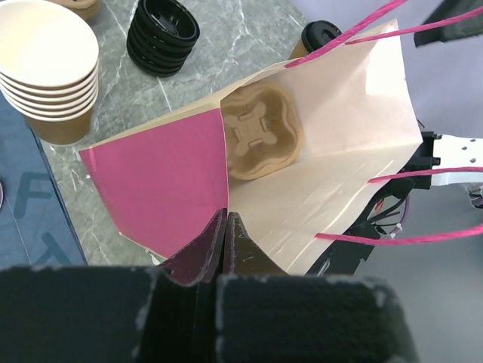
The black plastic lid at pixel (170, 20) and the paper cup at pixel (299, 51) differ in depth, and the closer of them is the black plastic lid.
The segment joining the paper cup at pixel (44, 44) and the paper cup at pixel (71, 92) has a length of 44 millimetres.
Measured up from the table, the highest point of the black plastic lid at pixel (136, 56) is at 37 millimetres.
